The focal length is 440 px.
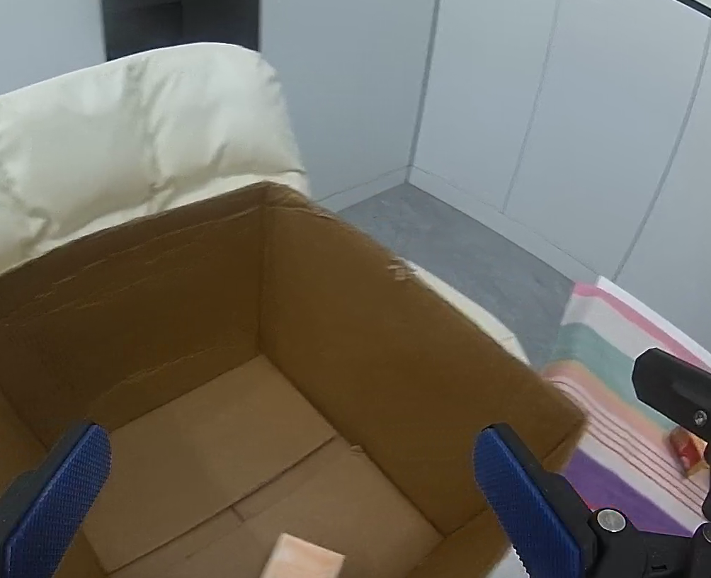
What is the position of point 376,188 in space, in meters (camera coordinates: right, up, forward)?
(0.084, 0.379, 1.624)

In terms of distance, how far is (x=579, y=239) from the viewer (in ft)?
4.395

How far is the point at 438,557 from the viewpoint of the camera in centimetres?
28.3

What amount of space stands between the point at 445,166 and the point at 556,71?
0.591 meters

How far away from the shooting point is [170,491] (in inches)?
13.30

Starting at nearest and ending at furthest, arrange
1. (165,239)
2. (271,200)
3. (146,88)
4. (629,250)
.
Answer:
1. (165,239)
2. (271,200)
3. (146,88)
4. (629,250)

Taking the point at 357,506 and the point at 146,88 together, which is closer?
the point at 357,506

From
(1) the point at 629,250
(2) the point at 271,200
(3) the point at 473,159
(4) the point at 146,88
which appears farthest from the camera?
(3) the point at 473,159

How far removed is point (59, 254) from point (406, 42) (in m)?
1.373

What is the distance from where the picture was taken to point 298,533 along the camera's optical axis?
33.5cm

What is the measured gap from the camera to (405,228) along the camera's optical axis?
4.902 feet

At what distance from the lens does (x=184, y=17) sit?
0.723m

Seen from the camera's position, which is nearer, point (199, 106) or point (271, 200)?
point (271, 200)

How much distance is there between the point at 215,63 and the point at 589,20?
115.1 centimetres

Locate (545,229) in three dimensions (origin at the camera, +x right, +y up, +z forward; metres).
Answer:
(0.675, 0.207, 1.423)

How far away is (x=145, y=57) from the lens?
404mm

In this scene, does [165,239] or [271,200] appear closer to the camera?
[165,239]

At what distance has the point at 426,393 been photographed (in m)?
0.309

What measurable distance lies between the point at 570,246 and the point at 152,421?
1402 mm

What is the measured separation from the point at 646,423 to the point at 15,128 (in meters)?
0.776

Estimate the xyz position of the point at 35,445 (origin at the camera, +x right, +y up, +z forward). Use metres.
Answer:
(-0.267, -0.134, 0.278)

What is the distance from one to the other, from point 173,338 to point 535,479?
359mm

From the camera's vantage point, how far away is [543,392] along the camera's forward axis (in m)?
0.232
